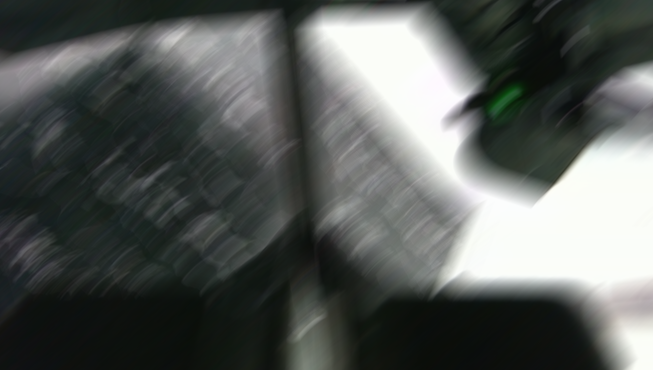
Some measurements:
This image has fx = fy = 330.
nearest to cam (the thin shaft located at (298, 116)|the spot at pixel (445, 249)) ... The thin shaft located at (298, 116)
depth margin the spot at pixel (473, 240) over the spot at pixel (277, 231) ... 21.7 cm
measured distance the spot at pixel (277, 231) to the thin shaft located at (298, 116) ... 35.0 cm
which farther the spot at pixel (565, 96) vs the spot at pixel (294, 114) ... The spot at pixel (565, 96)
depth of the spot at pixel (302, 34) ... 9.4 cm
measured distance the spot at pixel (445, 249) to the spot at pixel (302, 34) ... 57.9 cm
